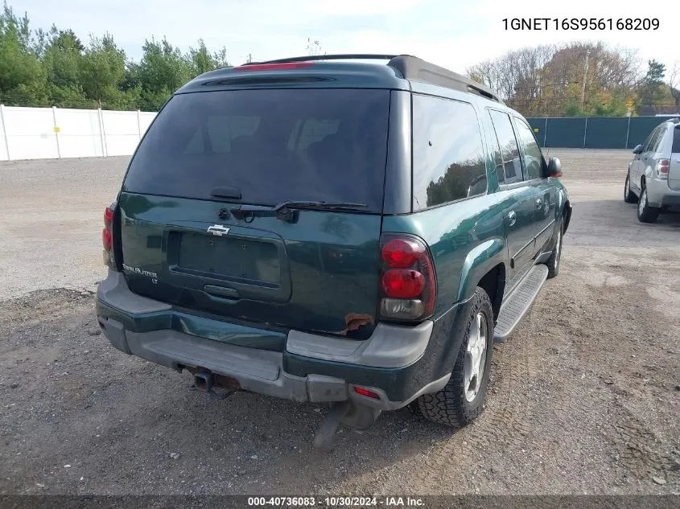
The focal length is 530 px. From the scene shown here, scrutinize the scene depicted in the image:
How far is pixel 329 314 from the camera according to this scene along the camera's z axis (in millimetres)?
2471

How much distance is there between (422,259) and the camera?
2.38 metres

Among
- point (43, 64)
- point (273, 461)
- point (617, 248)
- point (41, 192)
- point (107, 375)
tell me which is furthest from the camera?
point (43, 64)

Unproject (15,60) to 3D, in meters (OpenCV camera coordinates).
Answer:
(-21.67, -12.96, 35.41)

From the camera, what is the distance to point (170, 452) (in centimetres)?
291

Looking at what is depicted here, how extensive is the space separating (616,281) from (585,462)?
393cm

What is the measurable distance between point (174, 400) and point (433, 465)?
170cm

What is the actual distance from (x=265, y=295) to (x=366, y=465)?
1085 millimetres

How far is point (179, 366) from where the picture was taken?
274 centimetres

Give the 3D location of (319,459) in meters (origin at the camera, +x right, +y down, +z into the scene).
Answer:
(-0.11, 1.11, 2.87)

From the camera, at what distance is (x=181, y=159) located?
9.57 feet

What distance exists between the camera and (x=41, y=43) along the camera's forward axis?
155 feet

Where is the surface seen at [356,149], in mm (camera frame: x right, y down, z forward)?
(79, -488, 2473)

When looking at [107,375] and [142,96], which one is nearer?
[107,375]

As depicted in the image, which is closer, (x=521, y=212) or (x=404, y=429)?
(x=404, y=429)

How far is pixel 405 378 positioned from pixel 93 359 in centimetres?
268

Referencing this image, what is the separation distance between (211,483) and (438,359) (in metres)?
1.30

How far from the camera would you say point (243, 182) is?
2637 millimetres

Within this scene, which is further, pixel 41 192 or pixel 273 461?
pixel 41 192

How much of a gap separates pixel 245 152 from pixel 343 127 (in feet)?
1.75

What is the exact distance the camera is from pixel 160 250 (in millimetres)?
2846

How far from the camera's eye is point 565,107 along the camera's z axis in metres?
54.6

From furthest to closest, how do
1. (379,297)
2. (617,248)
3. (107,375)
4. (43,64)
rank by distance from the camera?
1. (43,64)
2. (617,248)
3. (107,375)
4. (379,297)
